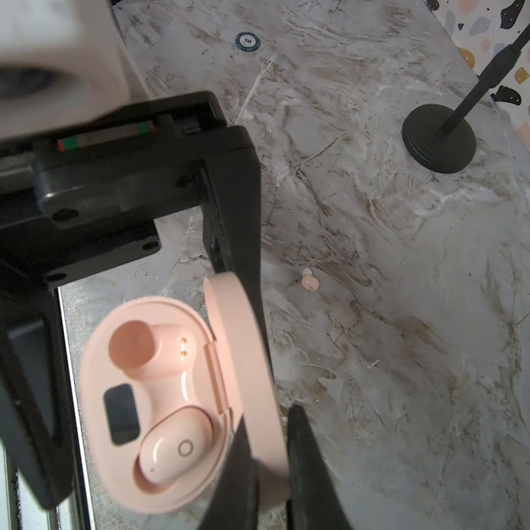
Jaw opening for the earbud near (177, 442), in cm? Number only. 1.5
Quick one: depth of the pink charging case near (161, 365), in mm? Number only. 103
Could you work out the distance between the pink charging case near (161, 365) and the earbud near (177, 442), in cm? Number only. 2.2
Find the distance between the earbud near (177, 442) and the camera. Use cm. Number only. 9.1
